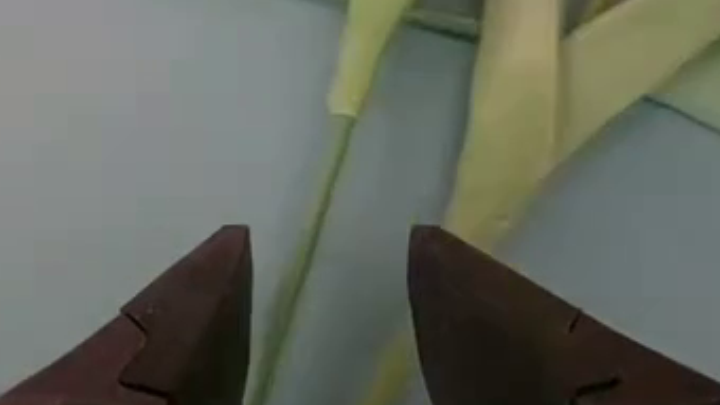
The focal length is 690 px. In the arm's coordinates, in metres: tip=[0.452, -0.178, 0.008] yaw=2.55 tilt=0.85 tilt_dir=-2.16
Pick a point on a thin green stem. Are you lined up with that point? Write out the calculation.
Thin green stem: pixel (310, 232)
Spot straight below the gripper: (333, 285)
Gap right in the image ≈ -0.004 m
Gap up in the image ≈ 0.009 m
Image right, in the arm's axes = (cos(yaw), sin(yaw)) = (cos(2.55), sin(2.55)) = (-0.830, 0.558)
Image up, in the arm's axes = (-sin(yaw), cos(yaw)) = (-0.558, -0.830)
Move = gap right * image right + gap up * image up = -0.004 * (-0.830, 0.558) + 0.009 * (-0.558, -0.830) = (-0.002, -0.010) m
Target = tip + move = (0.452, -0.178) + (-0.002, -0.010) = (0.450, -0.188) m
Length of the move = sqrt((-0.002)^2 + (-0.010)^2) = 0.010 m
Lined up (within 0.02 m)? 0.010 < 0.02, so yes
